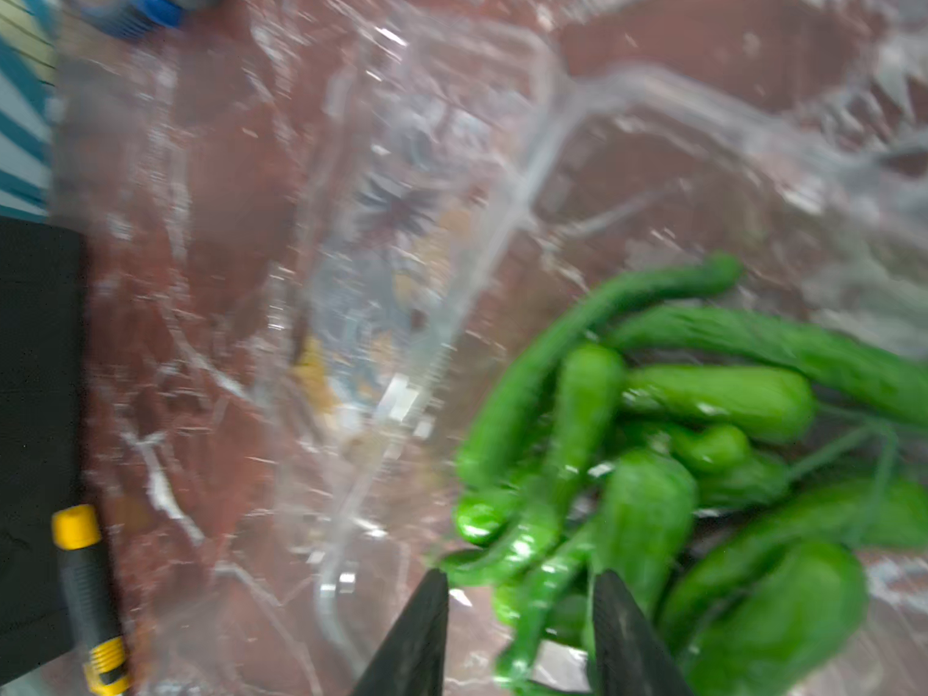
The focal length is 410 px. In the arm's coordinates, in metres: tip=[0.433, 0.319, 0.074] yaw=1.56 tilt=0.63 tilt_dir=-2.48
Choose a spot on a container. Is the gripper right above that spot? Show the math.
Container: pixel (656, 175)
Where the gripper would land: (556, 546)
Gap right in the image ≈ 0.024 m
Gap up in the image ≈ 0.108 m
Image right, in the arm's axes = (cos(yaw), sin(yaw)) = (cos(1.56), sin(1.56)) = (0.011, 1.000)
Image up, in the arm's axes = (-sin(yaw), cos(yaw)) = (-1.000, 0.011)
Move = gap right × image right + gap up × image up = 0.024 × (0.011, 1.000) + 0.108 × (-1.000, 0.011) = (-0.108, 0.025) m
Target = tip + move = (0.433, 0.319) + (-0.108, 0.025) = (0.325, 0.344) m
Length of the move = √((-0.108)² + 0.025²) = 0.111 m
Lined up (within 0.02 m)? 0.111 ≥ 0.02, so no
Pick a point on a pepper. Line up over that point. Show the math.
Pepper: pixel (916, 391)
Where the gripper would land: (556, 546)
Gap right in the image ≈ 0.083 m
Gap up in the image ≈ 0.044 m
Image right, in the arm's axes = (cos(yaw), sin(yaw)) = (cos(1.56), sin(1.56)) = (0.011, 1.000)
Image up, in the arm's axes = (-sin(yaw), cos(yaw)) = (-1.000, 0.011)
Move = gap right × image right + gap up × image up = 0.083 × (0.011, 1.000) + 0.044 × (-1.000, 0.011) = (-0.043, 0.083) m
Target = tip + move = (0.433, 0.319) + (-0.043, 0.083) = (0.390, 0.402) m
Length of the move = √((-0.043)² + 0.083²) = 0.093 m
Already lined up (within 0.02 m)? 0.093 ≥ 0.02, so no
